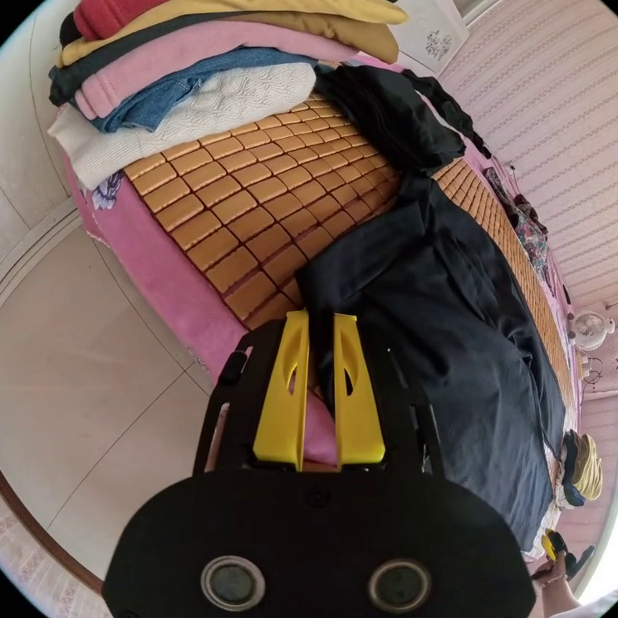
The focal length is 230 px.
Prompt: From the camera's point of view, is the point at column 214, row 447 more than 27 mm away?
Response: yes

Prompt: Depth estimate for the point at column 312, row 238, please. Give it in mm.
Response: 208

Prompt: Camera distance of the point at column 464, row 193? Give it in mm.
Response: 432

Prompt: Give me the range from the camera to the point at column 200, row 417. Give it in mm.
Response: 556

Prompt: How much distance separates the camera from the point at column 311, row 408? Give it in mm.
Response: 170

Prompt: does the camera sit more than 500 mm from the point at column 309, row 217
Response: no

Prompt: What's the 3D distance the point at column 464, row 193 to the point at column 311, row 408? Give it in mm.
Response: 568

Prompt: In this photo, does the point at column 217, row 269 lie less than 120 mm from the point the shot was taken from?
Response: no

